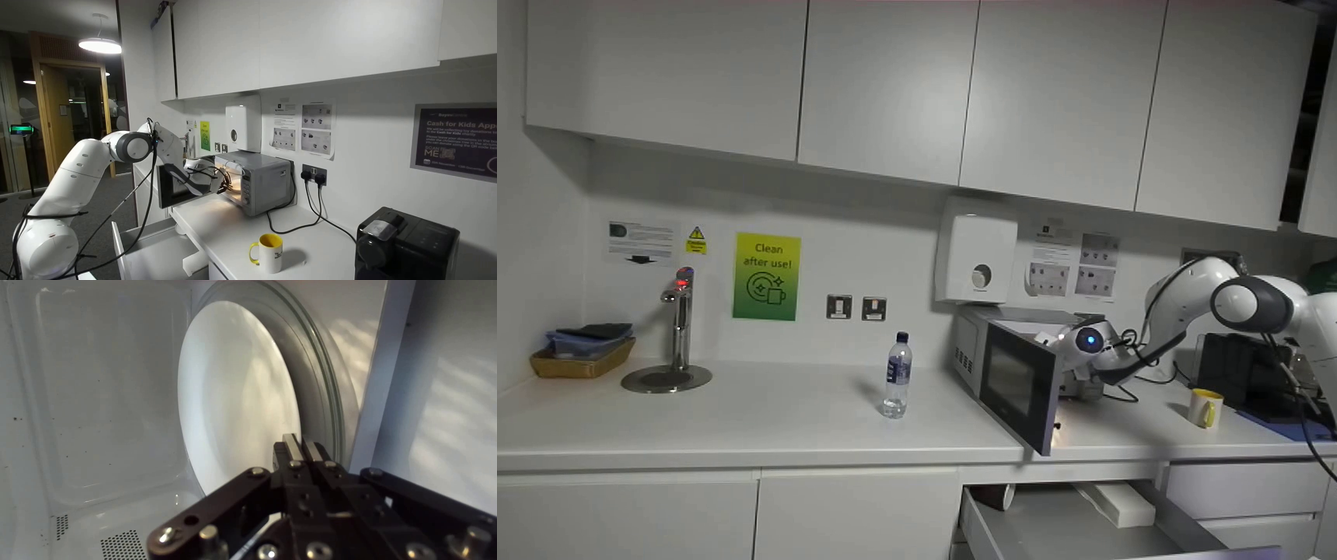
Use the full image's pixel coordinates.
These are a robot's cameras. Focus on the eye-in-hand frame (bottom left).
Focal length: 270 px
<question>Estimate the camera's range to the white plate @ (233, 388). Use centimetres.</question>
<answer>23.6 centimetres</answer>
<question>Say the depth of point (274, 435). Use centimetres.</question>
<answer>20.3 centimetres</answer>
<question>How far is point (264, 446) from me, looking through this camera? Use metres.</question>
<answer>0.216 metres</answer>
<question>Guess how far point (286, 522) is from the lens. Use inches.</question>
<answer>3.4 inches</answer>
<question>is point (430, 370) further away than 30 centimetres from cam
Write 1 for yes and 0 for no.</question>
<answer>0</answer>
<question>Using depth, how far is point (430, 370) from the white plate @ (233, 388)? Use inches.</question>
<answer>5.7 inches</answer>
